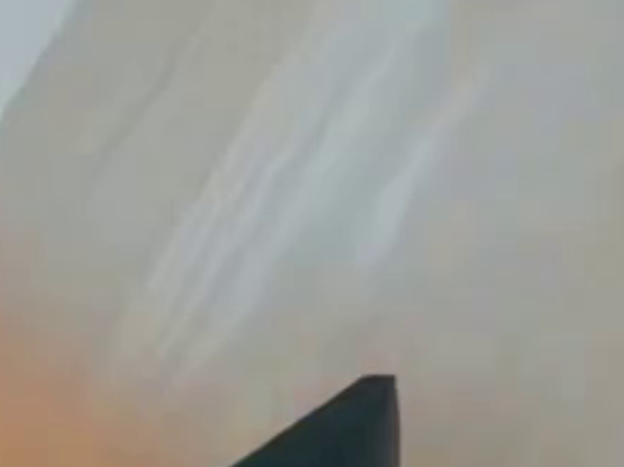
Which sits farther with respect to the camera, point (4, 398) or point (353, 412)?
point (4, 398)

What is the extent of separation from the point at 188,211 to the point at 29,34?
2.18 inches

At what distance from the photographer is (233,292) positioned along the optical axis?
0.698ft

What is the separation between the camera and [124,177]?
0.219 meters

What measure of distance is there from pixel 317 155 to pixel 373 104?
0.71 inches

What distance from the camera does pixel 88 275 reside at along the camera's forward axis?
21.6 cm

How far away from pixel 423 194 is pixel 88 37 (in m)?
0.086

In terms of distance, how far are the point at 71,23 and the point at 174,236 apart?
0.056 m

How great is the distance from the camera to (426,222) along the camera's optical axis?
21.3 centimetres

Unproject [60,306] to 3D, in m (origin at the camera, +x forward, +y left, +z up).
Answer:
(0.215, 0.054, -0.016)

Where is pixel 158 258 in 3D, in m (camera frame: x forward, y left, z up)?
(0.215, 0.033, -0.006)

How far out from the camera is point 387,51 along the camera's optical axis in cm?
22.2

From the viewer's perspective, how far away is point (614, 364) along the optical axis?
204 mm

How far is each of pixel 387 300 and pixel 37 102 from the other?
0.300ft

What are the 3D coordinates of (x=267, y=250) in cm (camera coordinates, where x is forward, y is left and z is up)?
(21.4, 0.9, -0.4)

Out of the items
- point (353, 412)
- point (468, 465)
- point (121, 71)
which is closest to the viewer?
point (353, 412)

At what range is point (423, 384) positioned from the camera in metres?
0.206

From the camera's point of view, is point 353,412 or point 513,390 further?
point 513,390

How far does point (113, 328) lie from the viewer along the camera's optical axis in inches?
8.38

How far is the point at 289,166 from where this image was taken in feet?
0.714

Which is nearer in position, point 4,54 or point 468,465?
point 468,465

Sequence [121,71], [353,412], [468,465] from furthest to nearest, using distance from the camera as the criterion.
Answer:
1. [121,71]
2. [468,465]
3. [353,412]
